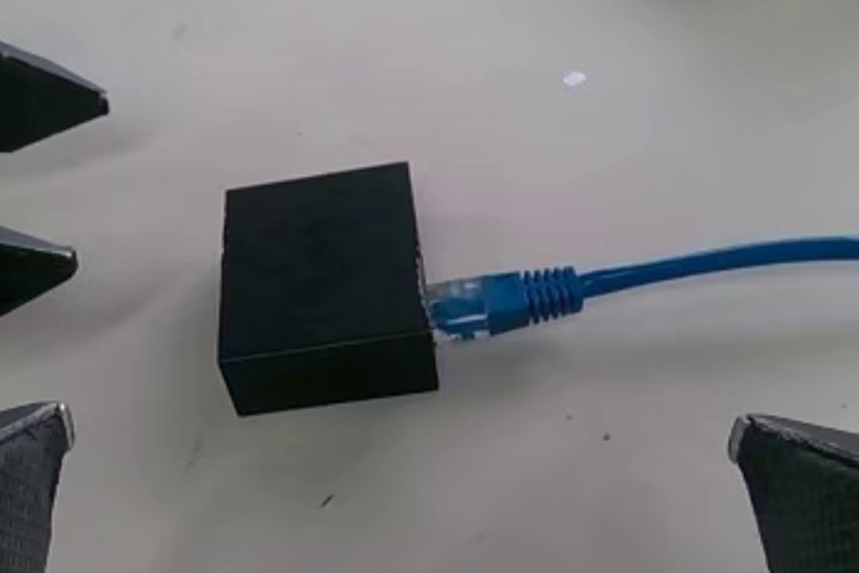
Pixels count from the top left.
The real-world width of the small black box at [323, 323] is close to 43 mm.
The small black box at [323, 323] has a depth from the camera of 203 mm.
